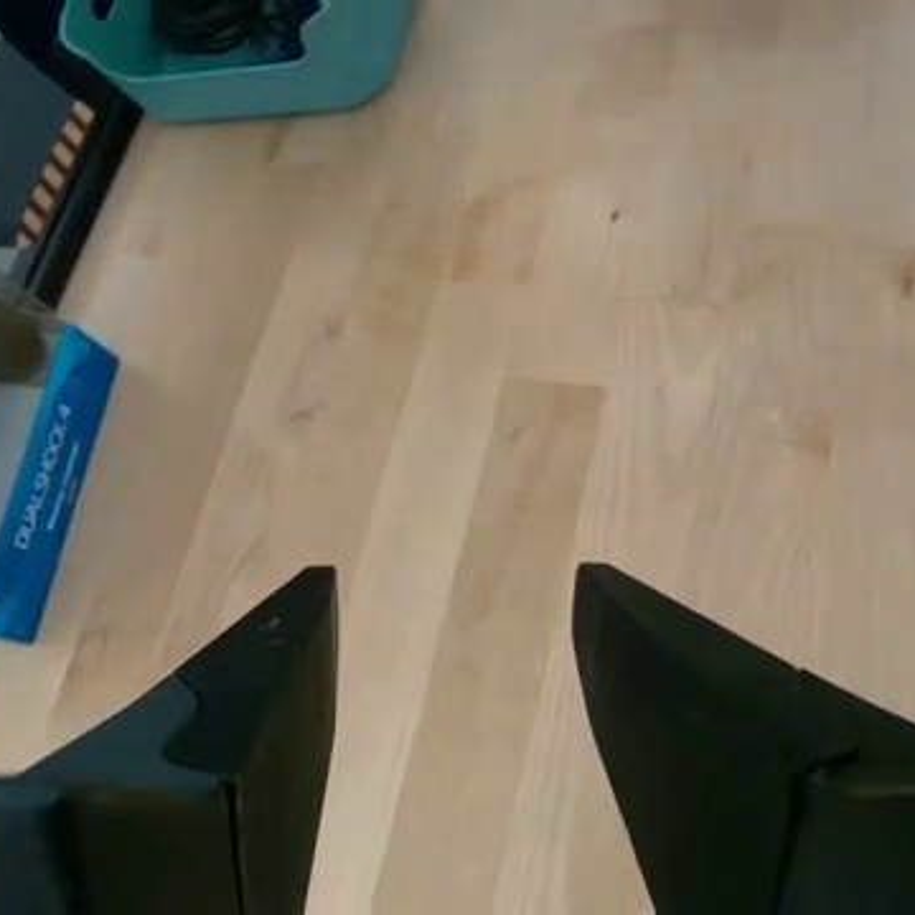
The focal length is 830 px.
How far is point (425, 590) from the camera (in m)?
0.365
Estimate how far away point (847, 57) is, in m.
0.386
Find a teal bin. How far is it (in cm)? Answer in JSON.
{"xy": [245, 85], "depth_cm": 47.9}
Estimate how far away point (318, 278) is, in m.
0.451
